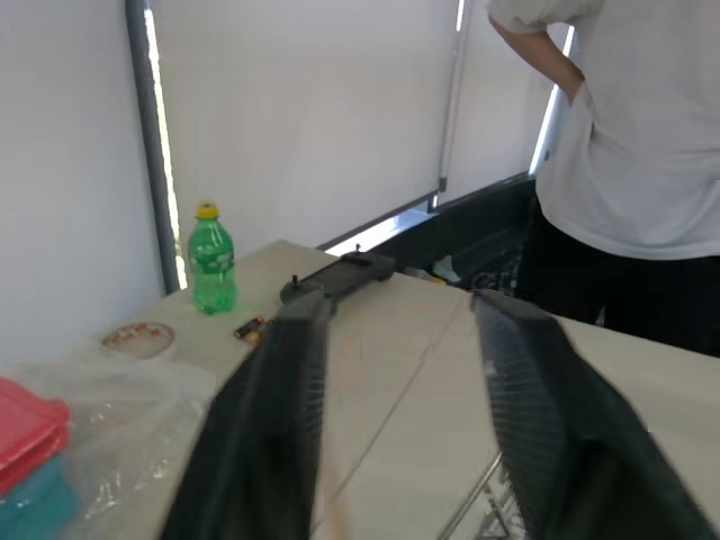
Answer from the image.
depth of the point at (x=635, y=77)
A. 22.4 cm
B. 49.4 cm
C. 33.3 cm
D. 73.4 cm
D
Give the 3D distance separating the point at (x=312, y=471) and the point at (x=289, y=344).
A. 2.2 cm
B. 4.4 cm
A
Please verify whether the lens is less than 50 cm from the point at (x=304, y=253).
A. Yes
B. No
B
what is distance between the point at (x=611, y=203) and the point at (x=304, y=253)
A. 56.9 cm
B. 110.3 cm
C. 15.1 cm
D. 29.3 cm
A
Between the point at (x=289, y=344) and the point at (x=604, y=236), which is nearer the lens?
A. the point at (x=604, y=236)
B. the point at (x=289, y=344)
B
Does the camera see the point at (x=312, y=471) at a greater distance than the point at (x=611, y=203)?
A. Yes
B. No
B
